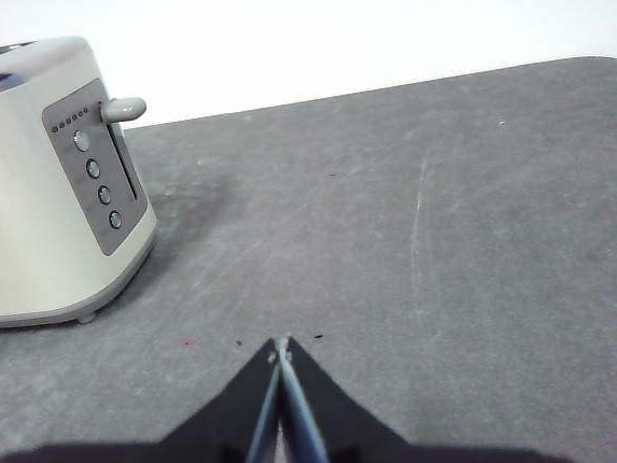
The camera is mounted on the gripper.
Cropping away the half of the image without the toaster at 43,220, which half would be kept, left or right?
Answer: left
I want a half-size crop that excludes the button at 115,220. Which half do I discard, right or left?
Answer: left
